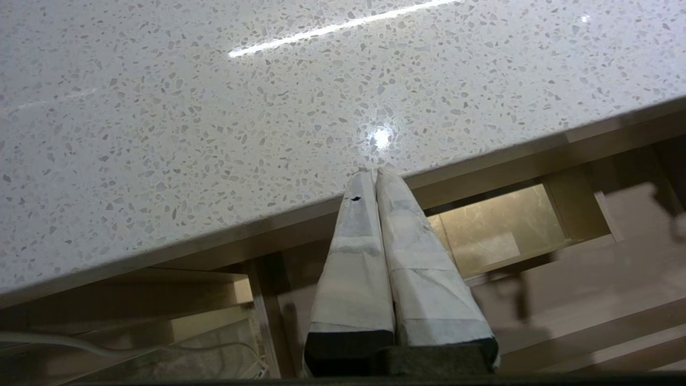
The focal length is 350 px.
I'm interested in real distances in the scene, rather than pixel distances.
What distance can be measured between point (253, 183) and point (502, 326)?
0.712 m

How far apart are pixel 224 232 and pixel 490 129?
157 mm

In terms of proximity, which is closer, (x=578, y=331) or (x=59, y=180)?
(x=59, y=180)

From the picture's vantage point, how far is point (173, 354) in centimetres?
53.2

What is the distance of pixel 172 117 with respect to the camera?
0.652 ft

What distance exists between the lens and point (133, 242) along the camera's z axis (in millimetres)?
184

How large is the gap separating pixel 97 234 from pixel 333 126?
0.141 metres

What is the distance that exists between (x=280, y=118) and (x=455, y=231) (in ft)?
2.229

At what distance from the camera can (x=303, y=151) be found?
19.0 cm

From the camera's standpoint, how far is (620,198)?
77.0 cm

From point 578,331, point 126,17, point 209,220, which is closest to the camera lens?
point 209,220

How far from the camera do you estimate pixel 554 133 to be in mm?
190

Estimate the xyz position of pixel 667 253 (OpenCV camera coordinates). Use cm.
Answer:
(70.8, 11.1, 74.3)

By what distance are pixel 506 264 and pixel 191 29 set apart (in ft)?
2.057

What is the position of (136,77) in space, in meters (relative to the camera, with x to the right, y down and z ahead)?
(-0.124, -0.075, 0.206)

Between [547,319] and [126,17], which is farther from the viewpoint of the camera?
[547,319]

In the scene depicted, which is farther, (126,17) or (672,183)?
(672,183)

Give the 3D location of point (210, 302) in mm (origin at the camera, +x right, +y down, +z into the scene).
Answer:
(-248, 191, 649)

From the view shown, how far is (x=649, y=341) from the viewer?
0.597 m

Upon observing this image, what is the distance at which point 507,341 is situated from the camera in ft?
2.346

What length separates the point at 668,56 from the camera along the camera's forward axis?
0.201m

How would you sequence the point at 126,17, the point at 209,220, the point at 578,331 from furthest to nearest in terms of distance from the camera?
the point at 578,331, the point at 126,17, the point at 209,220

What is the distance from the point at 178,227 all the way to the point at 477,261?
706mm
